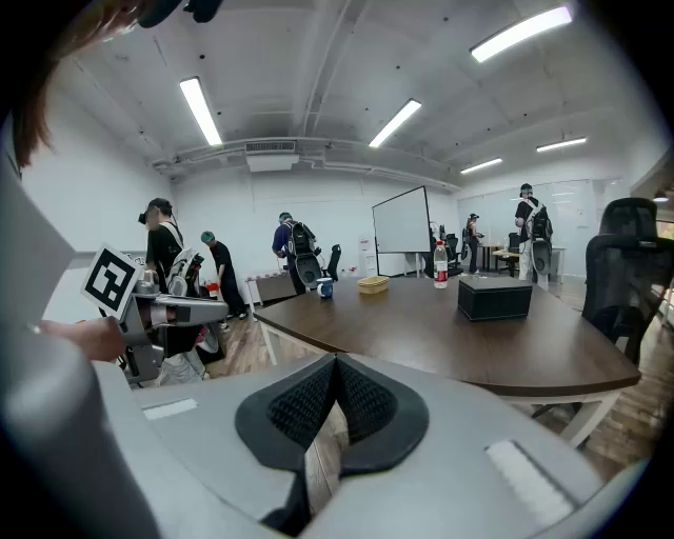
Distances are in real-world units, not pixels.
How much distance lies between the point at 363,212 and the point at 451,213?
12.474ft

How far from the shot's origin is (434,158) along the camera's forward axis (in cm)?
421.0

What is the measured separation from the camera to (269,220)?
3.268m

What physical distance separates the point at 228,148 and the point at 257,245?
2.064m

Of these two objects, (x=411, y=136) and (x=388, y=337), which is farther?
(x=411, y=136)

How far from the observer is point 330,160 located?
3.299 m

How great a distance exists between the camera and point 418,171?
14.024 feet

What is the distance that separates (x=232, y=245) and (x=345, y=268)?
2.694 meters

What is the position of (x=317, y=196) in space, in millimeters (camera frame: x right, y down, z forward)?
(-471, -1818, 3644)

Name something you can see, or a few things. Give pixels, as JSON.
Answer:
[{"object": "clear bottle", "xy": [438, 263]}]

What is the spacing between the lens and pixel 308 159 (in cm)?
296.9

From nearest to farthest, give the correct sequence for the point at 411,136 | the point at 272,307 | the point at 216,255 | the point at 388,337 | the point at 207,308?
1. the point at 207,308
2. the point at 388,337
3. the point at 272,307
4. the point at 216,255
5. the point at 411,136

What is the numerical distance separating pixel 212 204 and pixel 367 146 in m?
3.970

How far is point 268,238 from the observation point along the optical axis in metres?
3.289

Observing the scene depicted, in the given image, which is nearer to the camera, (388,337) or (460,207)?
(388,337)

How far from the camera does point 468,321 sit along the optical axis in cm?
38.0

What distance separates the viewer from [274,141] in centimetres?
226.9

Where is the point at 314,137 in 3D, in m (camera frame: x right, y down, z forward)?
(-0.410, -2.432, 2.381)
